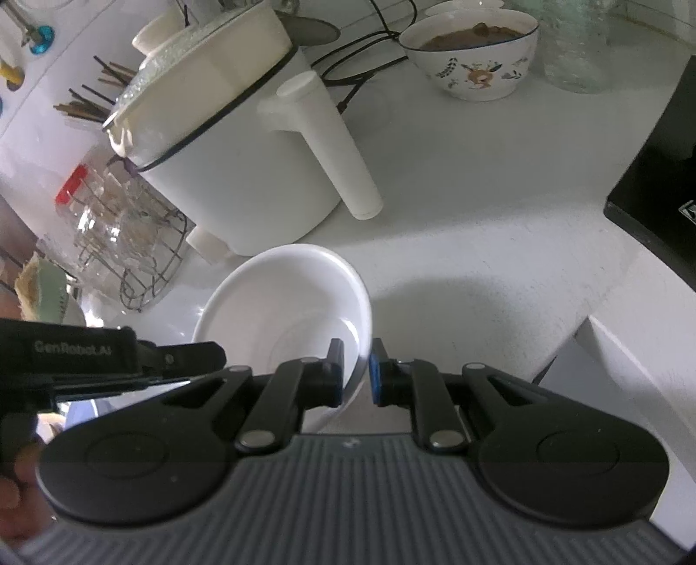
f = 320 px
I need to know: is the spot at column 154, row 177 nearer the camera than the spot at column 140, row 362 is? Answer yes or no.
No
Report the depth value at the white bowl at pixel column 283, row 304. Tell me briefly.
The white bowl at pixel column 283, row 304 is at a depth of 183 millimeters.
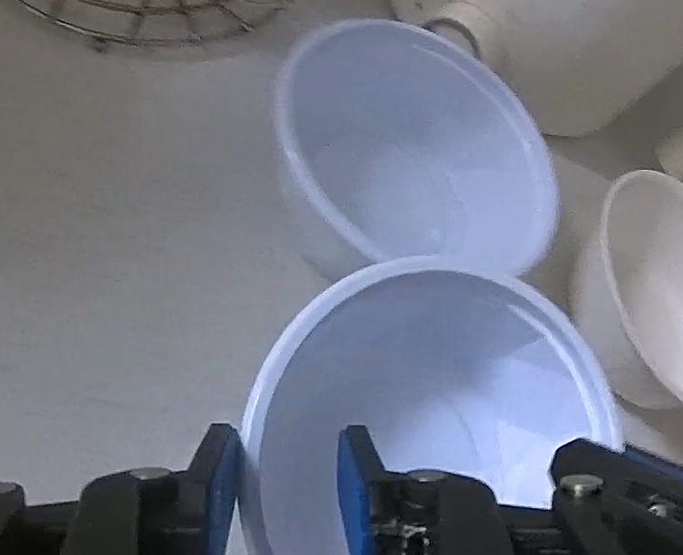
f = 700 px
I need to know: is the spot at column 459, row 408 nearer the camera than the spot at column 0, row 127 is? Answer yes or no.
Yes
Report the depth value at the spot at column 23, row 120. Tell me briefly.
The spot at column 23, row 120 is at a depth of 241 millimeters.
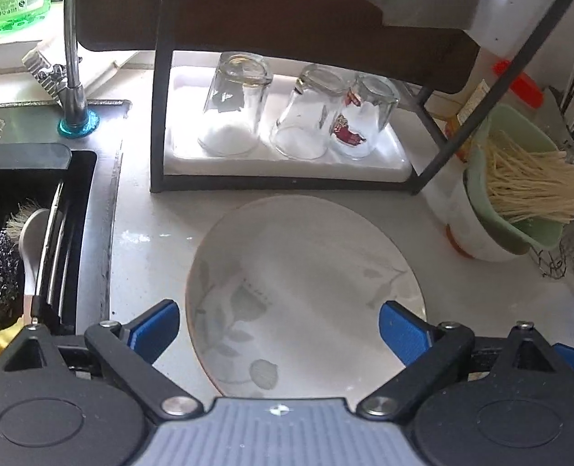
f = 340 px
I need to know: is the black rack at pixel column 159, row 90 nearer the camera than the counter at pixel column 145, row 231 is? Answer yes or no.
Yes
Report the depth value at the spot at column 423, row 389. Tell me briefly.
The spot at column 423, row 389 is at a depth of 66 millimeters.
